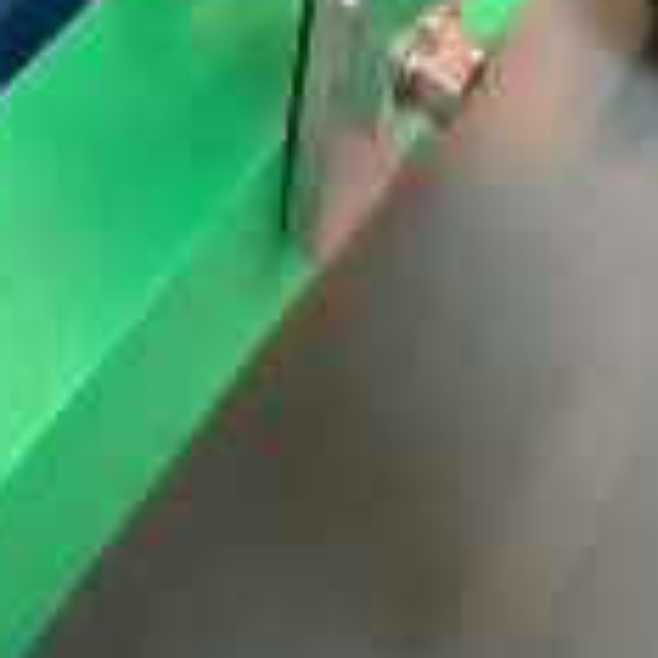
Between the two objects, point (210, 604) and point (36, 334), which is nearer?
point (36, 334)

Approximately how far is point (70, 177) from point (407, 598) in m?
0.090

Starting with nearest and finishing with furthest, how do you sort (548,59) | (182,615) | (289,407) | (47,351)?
(47,351), (182,615), (289,407), (548,59)

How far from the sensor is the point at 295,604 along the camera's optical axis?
17.6 centimetres

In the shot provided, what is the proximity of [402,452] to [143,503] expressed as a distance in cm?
5.5

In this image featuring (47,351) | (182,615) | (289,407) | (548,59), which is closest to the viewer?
(47,351)

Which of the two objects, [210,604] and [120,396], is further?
[210,604]

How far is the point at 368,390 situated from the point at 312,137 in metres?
0.068

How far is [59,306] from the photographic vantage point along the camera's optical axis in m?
0.128

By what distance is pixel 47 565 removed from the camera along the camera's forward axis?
14.0cm

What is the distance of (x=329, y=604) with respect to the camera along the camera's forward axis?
0.177 metres

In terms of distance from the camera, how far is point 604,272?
21.5 cm

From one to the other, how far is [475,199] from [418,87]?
0.098m

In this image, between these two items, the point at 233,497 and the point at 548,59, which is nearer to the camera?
the point at 233,497

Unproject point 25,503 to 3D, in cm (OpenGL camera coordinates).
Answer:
(-4.4, -1.9, -12.4)

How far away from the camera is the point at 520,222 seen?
220 mm

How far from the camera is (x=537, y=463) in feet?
0.635

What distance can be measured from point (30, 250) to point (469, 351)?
106 millimetres

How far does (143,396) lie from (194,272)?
1.8cm

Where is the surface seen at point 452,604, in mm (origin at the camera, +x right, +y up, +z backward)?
(23, -40, -179)

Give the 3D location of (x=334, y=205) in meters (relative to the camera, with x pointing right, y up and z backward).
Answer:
(0.001, 0.016, -0.149)

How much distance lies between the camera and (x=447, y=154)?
0.227 m

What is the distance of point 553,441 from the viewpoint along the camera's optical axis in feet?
0.643
